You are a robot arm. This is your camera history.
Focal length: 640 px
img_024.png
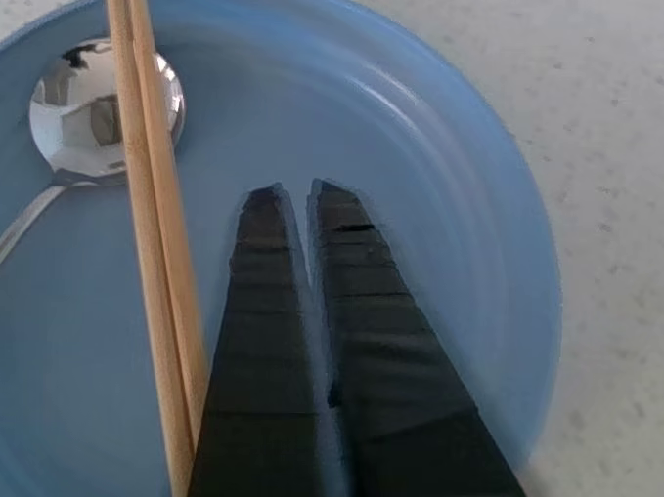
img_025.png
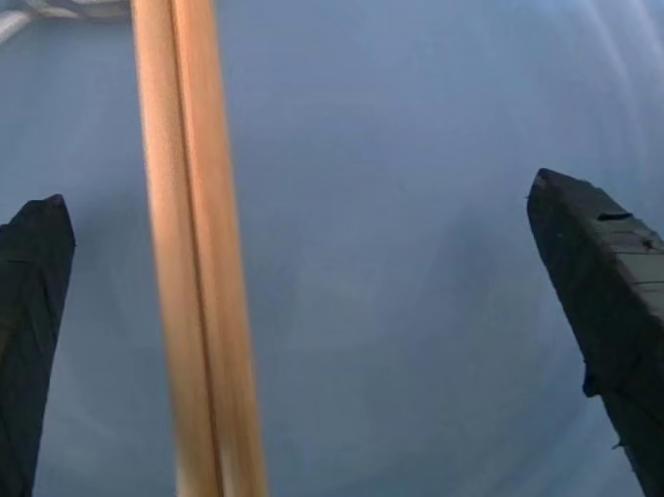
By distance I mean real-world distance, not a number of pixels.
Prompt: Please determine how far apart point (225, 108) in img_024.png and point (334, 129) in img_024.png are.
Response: About 0.040 metres

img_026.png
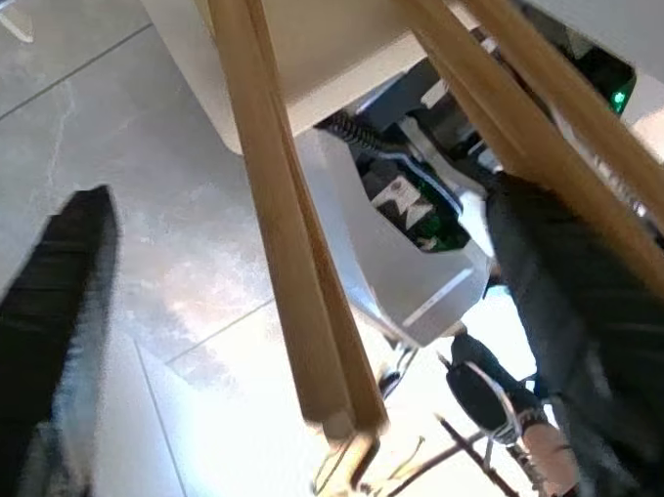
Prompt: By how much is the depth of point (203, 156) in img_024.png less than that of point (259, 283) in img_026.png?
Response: 0.960 metres

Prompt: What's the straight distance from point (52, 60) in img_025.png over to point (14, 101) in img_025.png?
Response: About 0.014 metres

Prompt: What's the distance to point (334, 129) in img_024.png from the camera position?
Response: About 0.231 metres

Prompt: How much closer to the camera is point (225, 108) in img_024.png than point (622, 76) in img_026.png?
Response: 0.592 metres

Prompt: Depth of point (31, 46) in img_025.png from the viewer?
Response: About 0.151 metres

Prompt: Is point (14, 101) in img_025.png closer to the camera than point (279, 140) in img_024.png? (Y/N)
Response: Y

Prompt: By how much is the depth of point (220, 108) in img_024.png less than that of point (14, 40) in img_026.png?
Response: 0.416 metres

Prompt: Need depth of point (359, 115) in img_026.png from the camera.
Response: About 0.667 metres

